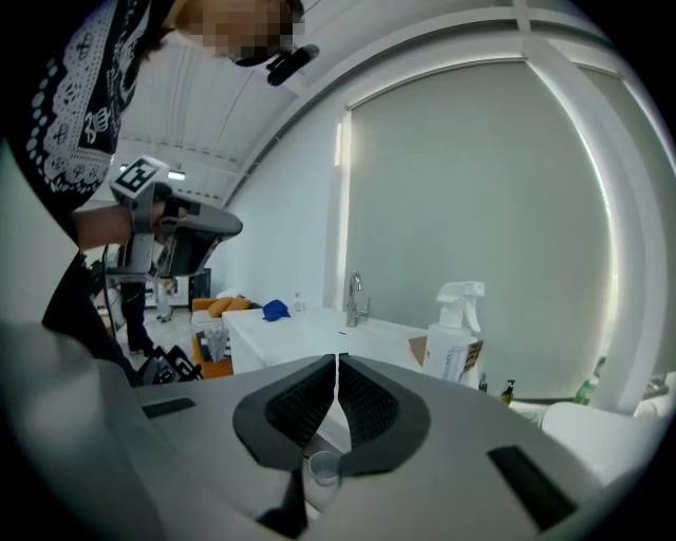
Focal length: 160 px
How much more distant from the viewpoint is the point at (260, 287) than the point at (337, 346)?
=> 100.5 cm
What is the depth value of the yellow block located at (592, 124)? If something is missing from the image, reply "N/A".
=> N/A
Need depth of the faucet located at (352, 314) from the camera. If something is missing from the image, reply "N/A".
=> 71.1 cm
